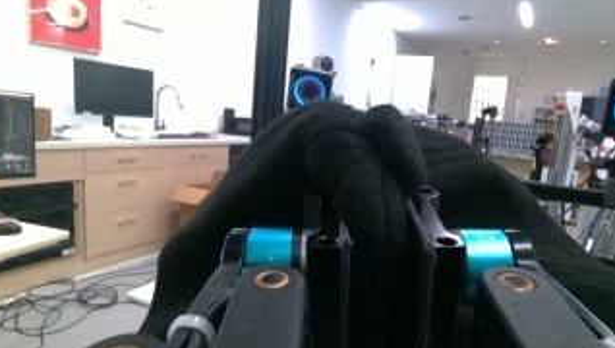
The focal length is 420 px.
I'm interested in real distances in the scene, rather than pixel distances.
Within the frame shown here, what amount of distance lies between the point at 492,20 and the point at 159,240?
4820mm

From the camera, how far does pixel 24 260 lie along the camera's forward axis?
2403mm

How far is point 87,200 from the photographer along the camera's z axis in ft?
8.796

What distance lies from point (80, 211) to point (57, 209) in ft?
0.469

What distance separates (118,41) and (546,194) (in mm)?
3139

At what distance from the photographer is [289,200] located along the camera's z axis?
0.417ft

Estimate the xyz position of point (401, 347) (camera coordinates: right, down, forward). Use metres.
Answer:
(0.022, 0.041, 0.097)

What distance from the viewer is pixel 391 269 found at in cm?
9.4

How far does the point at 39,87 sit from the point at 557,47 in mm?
5681

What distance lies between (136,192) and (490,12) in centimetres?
473.1

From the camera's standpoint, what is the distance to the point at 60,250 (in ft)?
8.440

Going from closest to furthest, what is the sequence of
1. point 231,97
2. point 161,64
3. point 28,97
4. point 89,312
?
point 28,97
point 89,312
point 161,64
point 231,97

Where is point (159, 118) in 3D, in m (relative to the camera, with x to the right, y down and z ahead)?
(-1.222, -0.454, 3.567)

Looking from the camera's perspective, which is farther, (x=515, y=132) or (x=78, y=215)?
(x=515, y=132)

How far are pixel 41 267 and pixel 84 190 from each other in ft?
1.657

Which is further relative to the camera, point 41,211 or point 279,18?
point 41,211

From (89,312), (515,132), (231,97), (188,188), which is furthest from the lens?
(515,132)

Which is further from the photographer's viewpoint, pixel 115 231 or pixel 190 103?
pixel 190 103

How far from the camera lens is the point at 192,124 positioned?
3.866 m

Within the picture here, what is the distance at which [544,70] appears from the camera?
535.6 cm

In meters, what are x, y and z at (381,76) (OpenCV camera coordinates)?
(1.003, -1.303, 5.649)

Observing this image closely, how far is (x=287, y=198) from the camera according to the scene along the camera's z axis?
0.417 ft

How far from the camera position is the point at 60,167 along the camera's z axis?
2.516 metres
